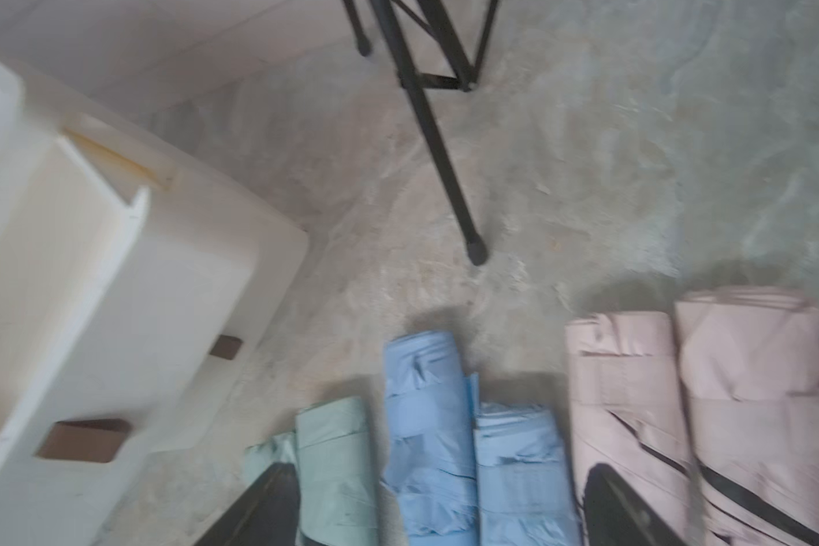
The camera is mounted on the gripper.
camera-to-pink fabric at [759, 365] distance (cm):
22.9
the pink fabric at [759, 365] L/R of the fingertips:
right
